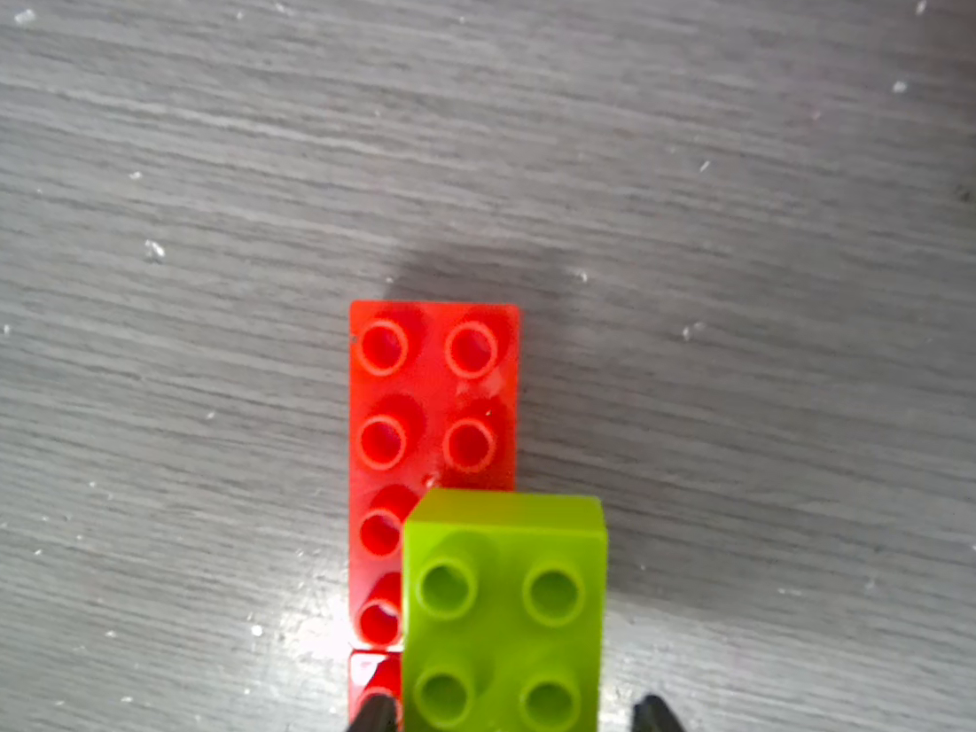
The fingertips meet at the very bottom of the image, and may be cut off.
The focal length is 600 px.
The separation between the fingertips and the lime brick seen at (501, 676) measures 0.02 m.
